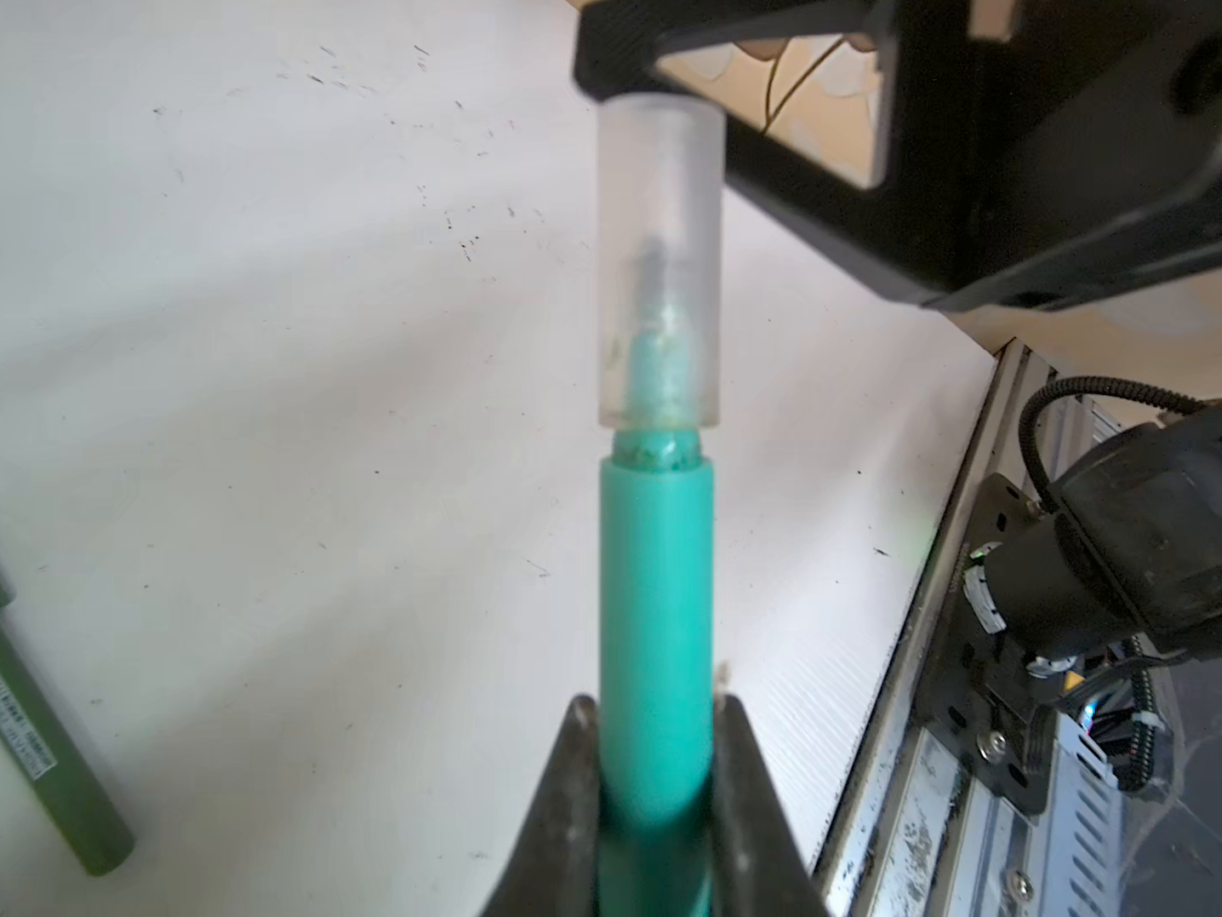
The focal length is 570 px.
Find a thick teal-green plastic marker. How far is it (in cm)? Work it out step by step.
Pixel: (637, 759)
Endpoints: (600, 673), (712, 674)
Apparent span = sqrt((712 - 600)^2 + (674 - 673)^2) = 112 px
Actual span: about 1.3 cm
Distance from the camera = focal length * actual span / apparent span = 570 * 1.3 / 112 = 6.6 cm
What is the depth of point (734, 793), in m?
0.06
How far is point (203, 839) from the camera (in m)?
0.17
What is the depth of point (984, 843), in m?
0.25
